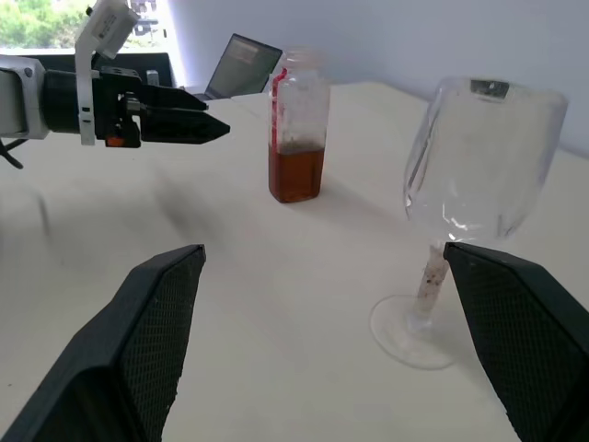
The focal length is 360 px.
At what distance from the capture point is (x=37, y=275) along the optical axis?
11.53 inches

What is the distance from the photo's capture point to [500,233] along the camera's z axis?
176 millimetres

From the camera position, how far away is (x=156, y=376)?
68 millimetres

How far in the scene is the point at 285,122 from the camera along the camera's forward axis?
1.126 feet

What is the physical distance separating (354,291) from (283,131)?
16.5 centimetres

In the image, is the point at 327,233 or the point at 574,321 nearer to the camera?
the point at 574,321

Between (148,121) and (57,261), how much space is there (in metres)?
0.15

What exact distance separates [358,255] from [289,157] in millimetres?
120

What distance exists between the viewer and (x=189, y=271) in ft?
0.29

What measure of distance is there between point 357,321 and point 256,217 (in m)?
0.16

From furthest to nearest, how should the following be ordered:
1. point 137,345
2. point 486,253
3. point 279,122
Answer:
point 279,122 > point 486,253 > point 137,345

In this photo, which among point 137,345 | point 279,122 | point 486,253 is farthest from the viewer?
point 279,122

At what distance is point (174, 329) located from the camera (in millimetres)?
77

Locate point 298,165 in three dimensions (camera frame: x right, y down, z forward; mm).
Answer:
(9, -58, 372)

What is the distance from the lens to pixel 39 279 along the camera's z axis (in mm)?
289

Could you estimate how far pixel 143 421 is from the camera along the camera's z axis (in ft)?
0.21

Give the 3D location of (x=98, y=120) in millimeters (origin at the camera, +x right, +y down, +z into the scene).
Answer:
(-151, -80, 282)

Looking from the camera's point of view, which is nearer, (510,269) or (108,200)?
(510,269)

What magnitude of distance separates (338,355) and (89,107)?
26.1 centimetres

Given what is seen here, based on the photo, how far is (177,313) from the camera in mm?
79

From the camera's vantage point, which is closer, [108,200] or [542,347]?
[542,347]

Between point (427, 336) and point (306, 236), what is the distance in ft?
0.47

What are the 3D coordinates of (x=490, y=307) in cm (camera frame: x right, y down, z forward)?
(4.6, 2.0, 8.1)
